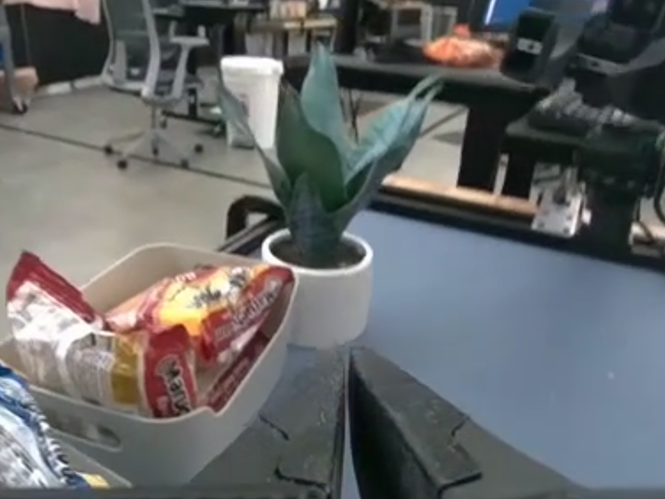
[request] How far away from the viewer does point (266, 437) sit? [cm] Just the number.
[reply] 6.7
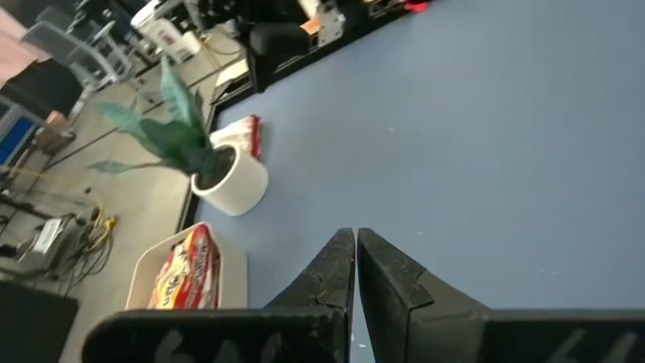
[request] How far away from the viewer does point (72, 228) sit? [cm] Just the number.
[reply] 298.0
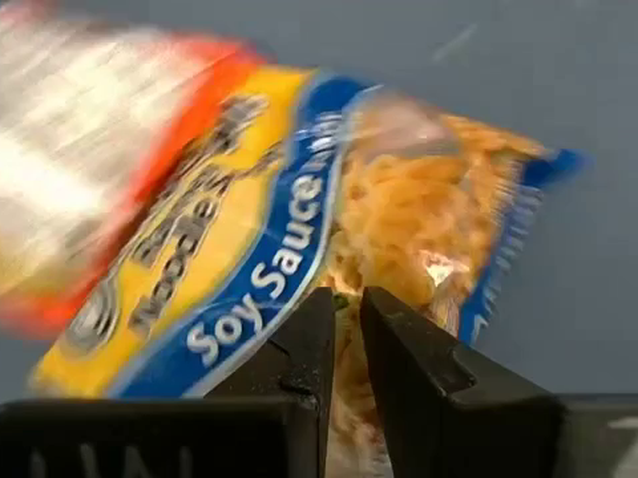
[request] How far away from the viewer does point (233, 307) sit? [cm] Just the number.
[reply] 11.9
